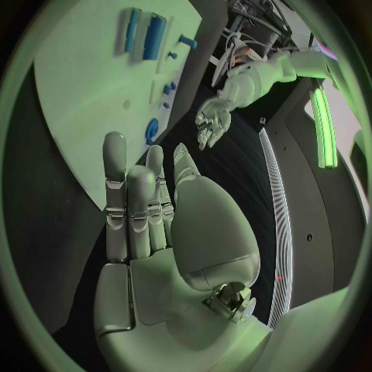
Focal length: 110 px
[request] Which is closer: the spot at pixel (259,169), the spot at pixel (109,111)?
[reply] Closer: the spot at pixel (109,111)
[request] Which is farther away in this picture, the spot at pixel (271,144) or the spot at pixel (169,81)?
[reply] The spot at pixel (271,144) is the farther one.
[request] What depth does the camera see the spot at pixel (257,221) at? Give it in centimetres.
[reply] Roughly 110.3 cm.
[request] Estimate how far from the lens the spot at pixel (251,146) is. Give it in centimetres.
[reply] Somewhere near 190.8 cm.
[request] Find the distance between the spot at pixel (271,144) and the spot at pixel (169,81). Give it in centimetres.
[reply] It's about 300.0 cm.
